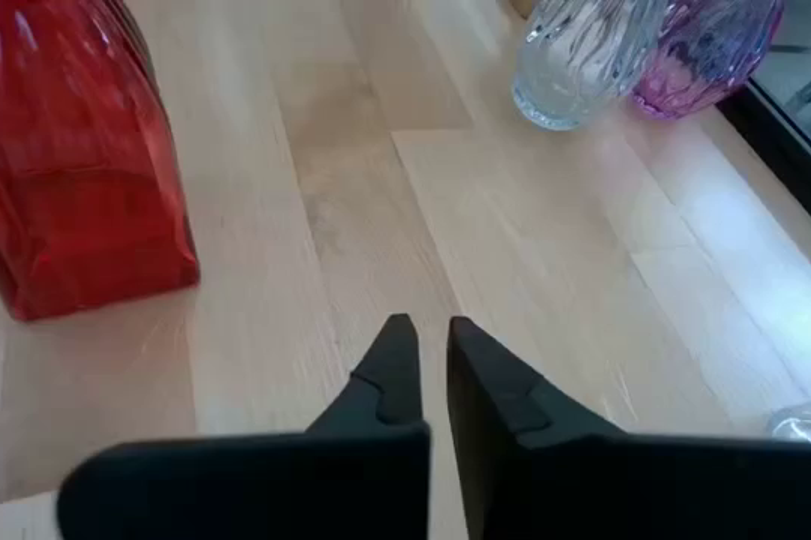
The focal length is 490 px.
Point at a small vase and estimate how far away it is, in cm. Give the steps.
Pixel: (592, 36)
Endpoints: (518, 65), (643, 65)
Size in pixels = 643 - 518 = 125 px
Real size ~ 5.8 cm
Distance = focal length * real size / size in pixels = 490 * 5.8 / 125 = 22.7 cm
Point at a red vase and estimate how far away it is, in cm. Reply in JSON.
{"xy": [45, 129], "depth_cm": 10.6}
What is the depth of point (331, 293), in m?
0.168
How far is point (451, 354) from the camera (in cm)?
8.8
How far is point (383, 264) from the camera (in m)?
0.180
